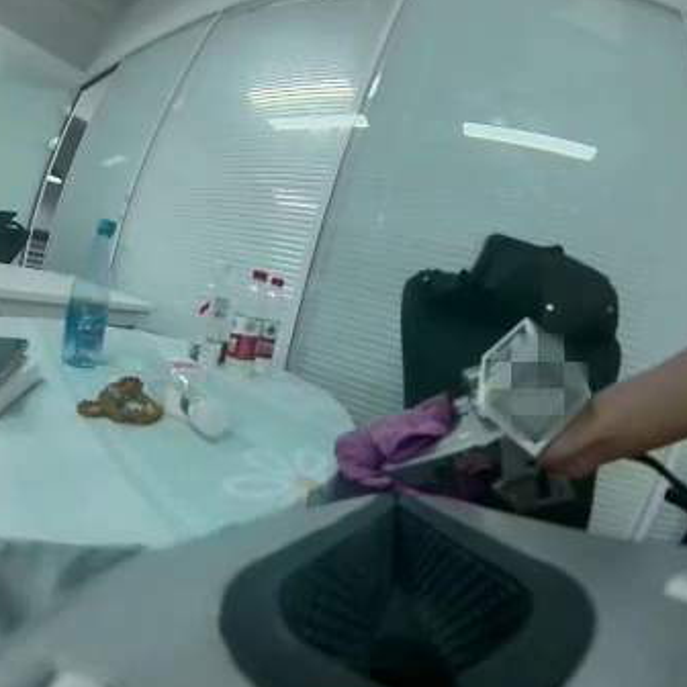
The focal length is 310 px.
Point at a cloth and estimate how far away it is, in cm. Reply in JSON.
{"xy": [395, 438], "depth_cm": 27.1}
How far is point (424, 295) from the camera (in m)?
0.581
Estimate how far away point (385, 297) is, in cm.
83.2
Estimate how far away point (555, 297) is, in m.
0.555
